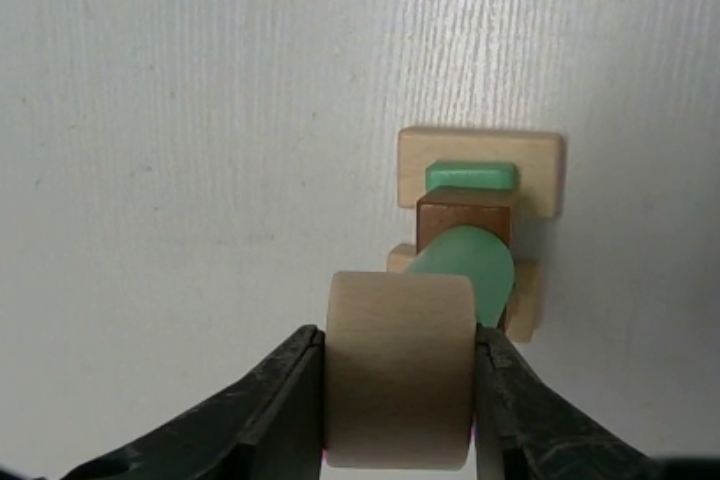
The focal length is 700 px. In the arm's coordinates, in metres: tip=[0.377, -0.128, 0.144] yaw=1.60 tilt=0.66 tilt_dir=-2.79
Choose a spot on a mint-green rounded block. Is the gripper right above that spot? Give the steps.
Mint-green rounded block: at (468, 251)
Where the gripper would land: (401, 343)
Error right in the picture ~ 0.003 m
Error up in the picture ~ 0.007 m
Picture right, in the arm's axes = (cos(yaw), sin(yaw)) = (cos(1.60), sin(1.60)) = (-0.029, 1.000)
Picture up, in the arm's axes = (-sin(yaw), cos(yaw)) = (-1.000, -0.029)
Move = error right * picture right + error up * picture up = 0.003 * (-0.029, 1.000) + 0.007 * (-1.000, -0.029) = (-0.007, 0.003) m
Target = tip + move = (0.377, -0.128) + (-0.007, 0.003) = (0.370, -0.125) m
Distance to move = sqrt((-0.007)**2 + 0.003**2) = 0.008 m
Lined up (within 0.02 m)? 0.008 < 0.02, so yes
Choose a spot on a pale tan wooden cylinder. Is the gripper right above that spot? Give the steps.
Pale tan wooden cylinder: at (397, 329)
Where the gripper would land: (401, 343)
Error right in the picture ~ 0.003 m
Error up in the picture ~ 0.008 m
Picture right, in the arm's axes = (cos(yaw), sin(yaw)) = (cos(1.60), sin(1.60)) = (-0.029, 1.000)
Picture up, in the arm's axes = (-sin(yaw), cos(yaw)) = (-1.000, -0.029)
Move = error right * picture right + error up * picture up = 0.003 * (-0.029, 1.000) + 0.008 * (-1.000, -0.029) = (-0.008, 0.003) m
Target = tip + move = (0.377, -0.128) + (-0.008, 0.003) = (0.369, -0.125) m
Distance to move = sqrt((-0.008)**2 + 0.003**2) = 0.009 m
Lined up (within 0.02 m)? 0.009 < 0.02, so yes
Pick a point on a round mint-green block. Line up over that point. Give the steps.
Round mint-green block: at (461, 175)
Where the gripper would land: (401, 343)
Error right in the picture ~ -0.008 m, after correcting for the viewing angle (in raw pixels, the point is right of the landing spot)
Error up in the picture ~ 0.022 m
Picture right, in the arm's axes = (cos(yaw), sin(yaw)) = (cos(1.60), sin(1.60)) = (-0.029, 1.000)
Picture up, in the arm's axes = (-sin(yaw), cos(yaw)) = (-1.000, -0.029)
Move = error right * picture right + error up * picture up = -0.008 * (-0.029, 1.000) + 0.022 * (-1.000, -0.029) = (-0.022, -0.009) m
Target = tip + move = (0.377, -0.128) + (-0.022, -0.009) = (0.355, -0.137) m
Distance to move = sqrt((-0.022)**2 + (-0.009)**2) = 0.024 m
Lined up to begin with (within 0.02 m)? 0.024 >= 0.02, so no
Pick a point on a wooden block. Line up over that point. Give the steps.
Wooden block: at (422, 145)
Where the gripper would land: (401, 343)
Error right in the picture ~ -0.026 m, after correcting for the viewing angle (in raw pixels, the point is right of the landing spot)
Error up in the picture ~ 0.031 m
Picture right, in the arm's axes = (cos(yaw), sin(yaw)) = (cos(1.60), sin(1.60)) = (-0.029, 1.000)
Picture up, in the arm's axes = (-sin(yaw), cos(yaw)) = (-1.000, -0.029)
Move = error right * picture right + error up * picture up = -0.026 * (-0.029, 1.000) + 0.031 * (-1.000, -0.029) = (-0.030, -0.027) m
Target = tip + move = (0.377, -0.128) + (-0.030, -0.027) = (0.347, -0.155) m
Distance to move = sqrt((-0.030)**2 + (-0.027)**2) = 0.040 m
Lined up to begin with (within 0.02 m)? 0.040 >= 0.02, so no
